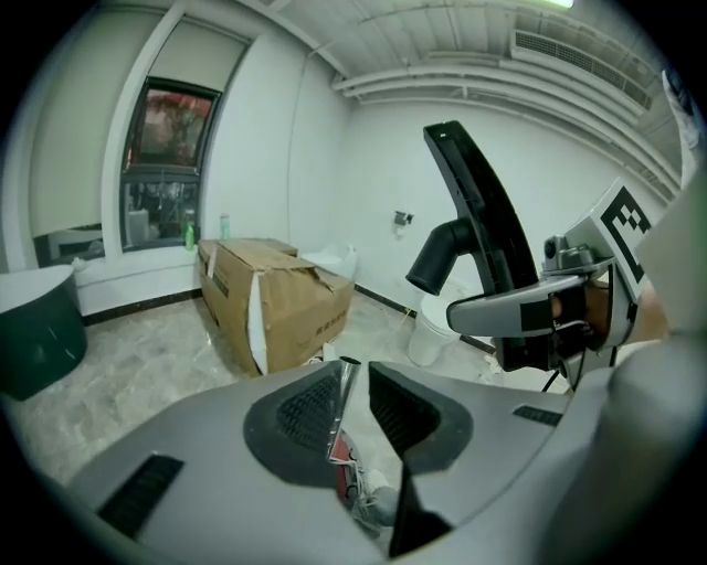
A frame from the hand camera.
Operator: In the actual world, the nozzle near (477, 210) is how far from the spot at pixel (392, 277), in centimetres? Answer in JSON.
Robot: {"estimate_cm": 180.7}
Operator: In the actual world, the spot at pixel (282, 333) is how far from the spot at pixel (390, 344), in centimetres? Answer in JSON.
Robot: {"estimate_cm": 94.8}
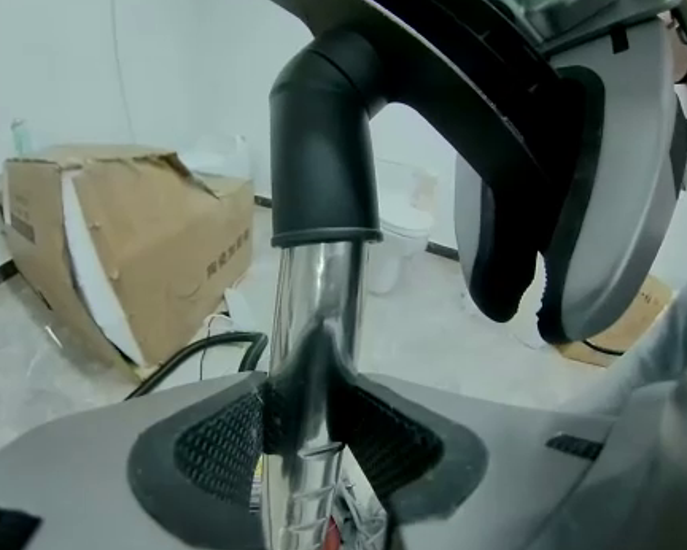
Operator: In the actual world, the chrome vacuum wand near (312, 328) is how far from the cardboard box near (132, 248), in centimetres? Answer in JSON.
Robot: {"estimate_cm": 55.4}
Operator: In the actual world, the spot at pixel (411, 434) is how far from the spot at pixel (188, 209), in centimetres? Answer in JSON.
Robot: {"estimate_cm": 72.8}
